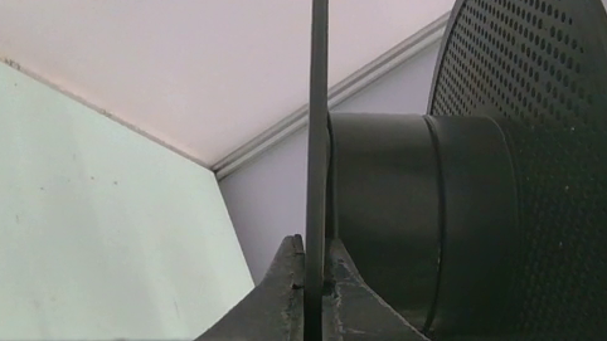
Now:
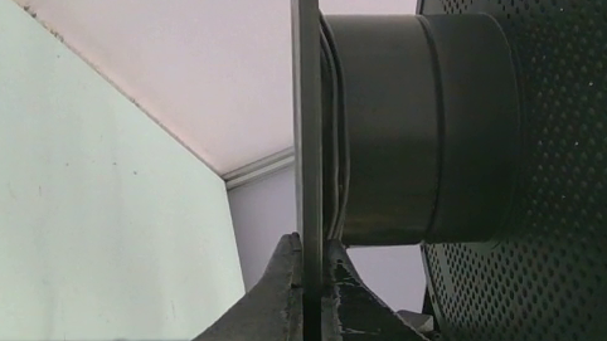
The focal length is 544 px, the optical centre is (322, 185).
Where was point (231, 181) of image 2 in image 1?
[221, 171]
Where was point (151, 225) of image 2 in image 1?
[140, 230]
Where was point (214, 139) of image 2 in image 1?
[194, 133]
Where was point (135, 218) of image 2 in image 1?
[122, 226]
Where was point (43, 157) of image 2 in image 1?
[15, 186]
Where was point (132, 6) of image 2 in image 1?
[78, 21]
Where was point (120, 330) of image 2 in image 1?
[121, 336]
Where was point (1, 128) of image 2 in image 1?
out of view
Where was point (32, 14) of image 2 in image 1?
out of view
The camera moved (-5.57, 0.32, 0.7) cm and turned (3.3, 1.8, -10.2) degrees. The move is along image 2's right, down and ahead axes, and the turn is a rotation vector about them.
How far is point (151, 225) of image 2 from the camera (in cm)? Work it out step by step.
In image 1: (140, 230)
Lens distortion: small
Corrected for the turn = (140, 230) rotated by (-3.3, -1.8, 10.2) degrees = (112, 227)
Shift in x = 112 - 151 = -39 px
Pixels from centre = 112 - 322 = -210 px
Depth = (focal length * move right - pixels from centre * move ahead) / shift = (544 * (-5.57) - (-210) * 0.7) / (-39) = (-3030.08 - (-147)) / (-39) = -2883.08 / (-39) = 73.9 cm
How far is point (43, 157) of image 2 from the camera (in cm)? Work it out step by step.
In image 1: (15, 186)
Lens distortion: small
Corrected for the turn = (15, 186) rotated by (-3.3, -1.8, 10.2) degrees = (-6, 161)
Shift in x = -6 - 43 = -49 px
Pixels from centre = -6 - 322 = -328 px
Depth = (focal length * move right - pixels from centre * move ahead) / shift = (544 * (-5.57) - (-328) * 0.7) / (-49) = (-3030.08 - (-229.6)) / (-49) = -2800.48 / (-49) = 57.2 cm
